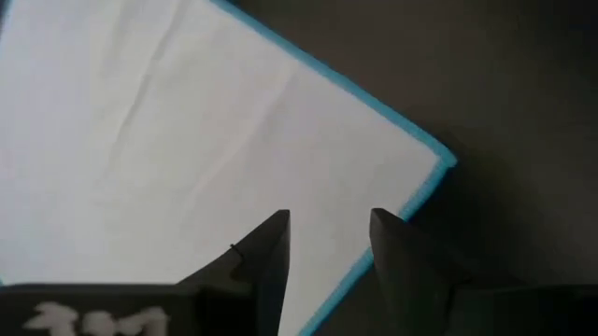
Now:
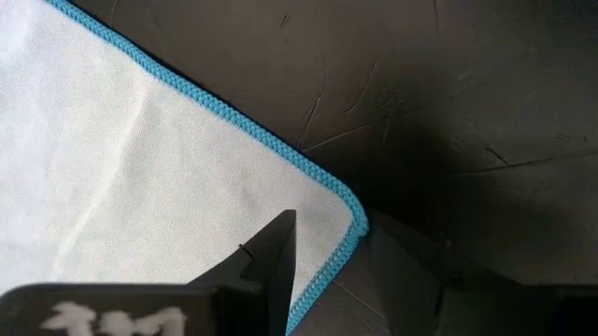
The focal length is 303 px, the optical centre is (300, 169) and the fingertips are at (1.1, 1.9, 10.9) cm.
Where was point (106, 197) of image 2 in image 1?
[244, 144]
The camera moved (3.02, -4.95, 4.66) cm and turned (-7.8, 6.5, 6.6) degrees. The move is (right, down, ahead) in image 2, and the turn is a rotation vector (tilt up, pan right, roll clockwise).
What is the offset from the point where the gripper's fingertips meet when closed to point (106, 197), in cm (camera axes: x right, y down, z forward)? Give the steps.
In image 1: (244, 144)
Lens distortion: small
Without the rotation = (244, 144) rotated by (7.8, -6.5, -6.6) degrees = (201, 109)
Parallax in x = 201 - 106 = 95 px
Pixels from centre = 201 - 300 = -99 px
Depth = (focal length * move right - pixels from centre * move ahead) / parallax = (303 * 3.02 - (-99) * 4.66) / 95 = (915.06 - (-461.34)) / 95 = 1376.4 / 95 = 14.5 cm
Right of the camera = (x - centre x) * depth / focal length = (106 - 300) * 14.5 / 303 = -9.3 cm
Down from the camera = (y - centre y) * depth / focal length = (197 - 169) * 14.5 / 303 = 1.3 cm
From the fingertips = (right, down, depth) - fingertips = (-9.3, 1.3, 14.5) - (1.1, 1.9, 10.9) = (-10.4, -0.6, 3.6) cm
Between the fingers? no
